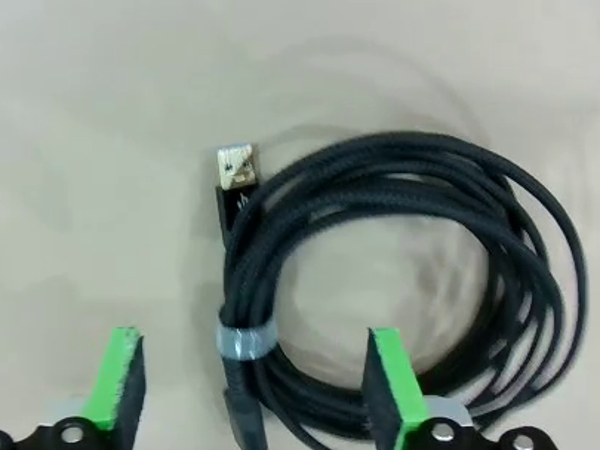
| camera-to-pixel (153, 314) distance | 7.5 inches |
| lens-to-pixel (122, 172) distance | 6.8 inches |
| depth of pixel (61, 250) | 7.1 inches |
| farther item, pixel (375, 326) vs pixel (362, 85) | pixel (375, 326) |
